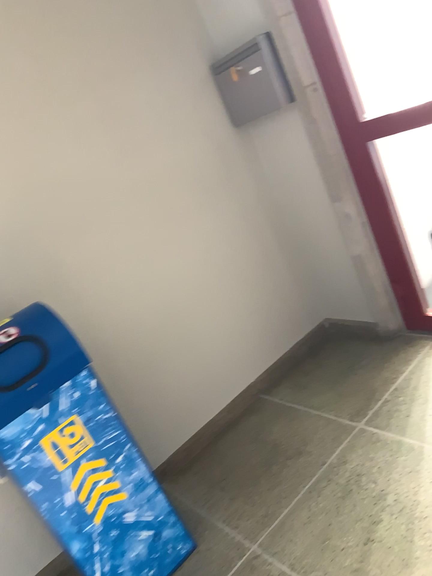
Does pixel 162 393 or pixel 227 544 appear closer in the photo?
pixel 227 544

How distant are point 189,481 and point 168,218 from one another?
4.01 feet

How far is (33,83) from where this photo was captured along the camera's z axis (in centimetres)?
195

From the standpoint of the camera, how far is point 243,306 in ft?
8.48

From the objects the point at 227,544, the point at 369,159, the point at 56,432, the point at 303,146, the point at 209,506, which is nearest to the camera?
the point at 56,432

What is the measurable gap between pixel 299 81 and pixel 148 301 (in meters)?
1.22

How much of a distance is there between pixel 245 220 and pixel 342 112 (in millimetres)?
738

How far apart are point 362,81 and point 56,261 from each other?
1.91 meters

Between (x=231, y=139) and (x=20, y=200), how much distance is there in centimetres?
114

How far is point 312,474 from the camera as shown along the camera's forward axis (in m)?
1.91

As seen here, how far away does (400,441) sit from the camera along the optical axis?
1.88 metres

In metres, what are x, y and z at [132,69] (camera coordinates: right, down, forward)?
(-0.38, -0.99, 2.20)

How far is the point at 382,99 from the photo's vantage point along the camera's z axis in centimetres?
362

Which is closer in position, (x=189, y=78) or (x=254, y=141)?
(x=189, y=78)

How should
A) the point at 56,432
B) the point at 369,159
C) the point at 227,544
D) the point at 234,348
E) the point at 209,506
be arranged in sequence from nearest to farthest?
the point at 56,432
the point at 227,544
the point at 209,506
the point at 369,159
the point at 234,348

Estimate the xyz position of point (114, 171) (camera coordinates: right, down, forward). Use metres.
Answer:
(-0.46, -0.52, 2.15)

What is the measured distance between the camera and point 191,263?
2.39m

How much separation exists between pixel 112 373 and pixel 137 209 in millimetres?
755

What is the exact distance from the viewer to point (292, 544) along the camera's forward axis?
165 centimetres

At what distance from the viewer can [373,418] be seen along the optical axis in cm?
205

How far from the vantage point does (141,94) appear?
223 centimetres

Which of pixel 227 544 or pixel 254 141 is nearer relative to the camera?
pixel 227 544

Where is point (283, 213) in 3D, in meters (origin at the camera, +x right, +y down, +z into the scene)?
(0.37, -0.41, 2.70)
